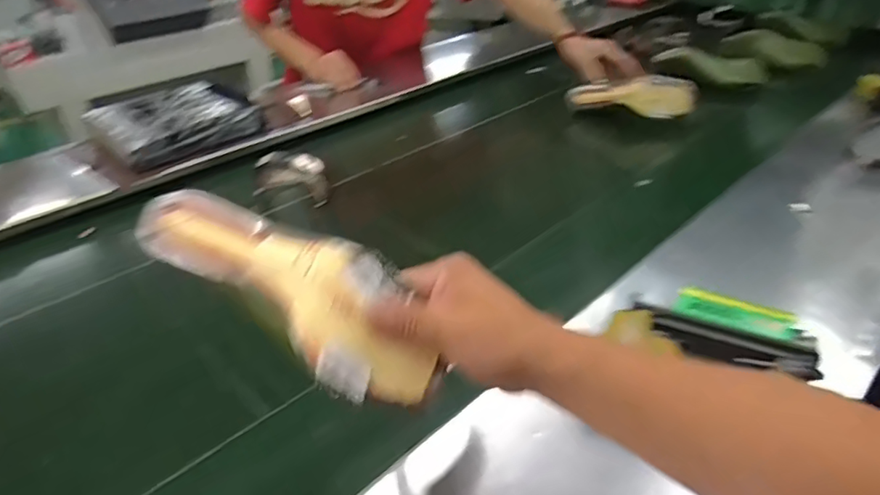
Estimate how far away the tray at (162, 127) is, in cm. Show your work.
Opposite edges: (104, 145), (256, 105)
True size ≈ 28.6 cm
Apparent size = √((256 − 104)² + (145 − 105)²) = 157 px
Focal length ≈ 570 px
Depth = focal length × true size ÷ apparent size = 570 × 28.6 ÷ 157 = 103.8 cm
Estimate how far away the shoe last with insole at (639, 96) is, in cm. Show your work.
Opposite edges: (564, 96), (697, 96)
True size ≈ 27.0 cm
Apparent size = 697 − 564 = 133 px
Depth = focal length × true size ÷ apparent size = 570 × 27.0 ÷ 133 = 115.7 cm
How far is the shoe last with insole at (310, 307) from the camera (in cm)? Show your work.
Opposite edges: (155, 197), (423, 399)
True size ≈ 22.3 cm
Apparent size = √((423 − 155)² + (399 − 197)²) = 336 px
Depth = focal length × true size ÷ apparent size = 570 × 22.3 ÷ 336 = 37.8 cm
